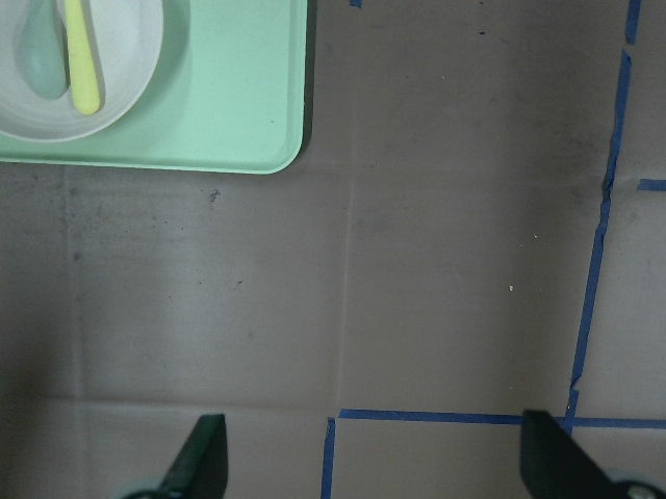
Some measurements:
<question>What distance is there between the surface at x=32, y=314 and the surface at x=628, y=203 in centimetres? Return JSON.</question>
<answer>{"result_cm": 55.5}</answer>
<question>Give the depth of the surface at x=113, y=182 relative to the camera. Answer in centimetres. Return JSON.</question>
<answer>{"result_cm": 42.3}</answer>
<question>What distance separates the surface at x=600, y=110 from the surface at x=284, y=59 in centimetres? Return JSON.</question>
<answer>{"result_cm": 27.9}</answer>
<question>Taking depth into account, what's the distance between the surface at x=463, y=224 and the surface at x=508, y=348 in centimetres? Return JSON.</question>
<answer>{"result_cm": 13.1}</answer>
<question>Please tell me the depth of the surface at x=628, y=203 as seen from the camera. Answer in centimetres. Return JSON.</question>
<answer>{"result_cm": 43.8}</answer>
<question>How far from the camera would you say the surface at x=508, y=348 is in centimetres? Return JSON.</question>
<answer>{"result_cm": 46.4}</answer>
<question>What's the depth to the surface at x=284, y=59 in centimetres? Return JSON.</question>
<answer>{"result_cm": 40.8}</answer>
